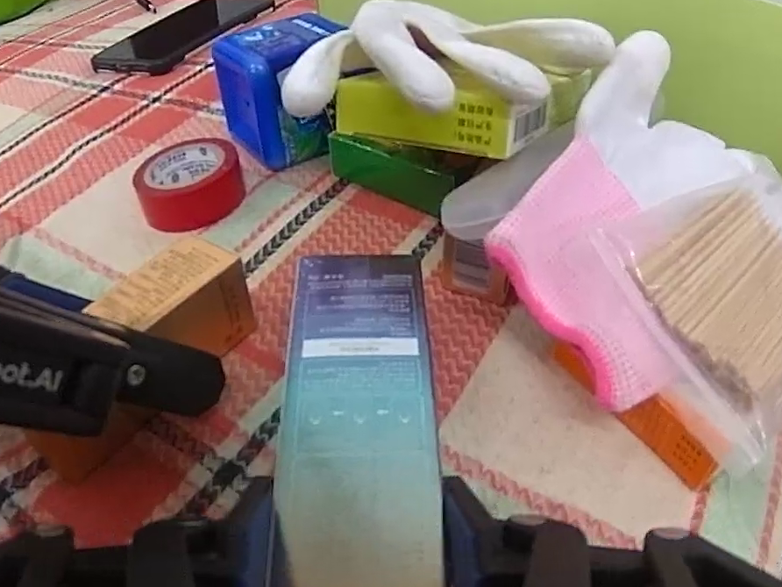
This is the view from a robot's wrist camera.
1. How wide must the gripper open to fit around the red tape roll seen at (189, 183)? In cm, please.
Roughly 4.4cm
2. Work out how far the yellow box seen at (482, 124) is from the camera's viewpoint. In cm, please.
Roughly 19.6cm
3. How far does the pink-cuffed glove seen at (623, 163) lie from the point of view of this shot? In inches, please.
Roughly 7.5in
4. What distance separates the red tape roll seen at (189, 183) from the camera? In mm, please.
Roughly 253mm
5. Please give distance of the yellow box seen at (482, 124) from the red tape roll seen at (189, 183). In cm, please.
Roughly 12.1cm
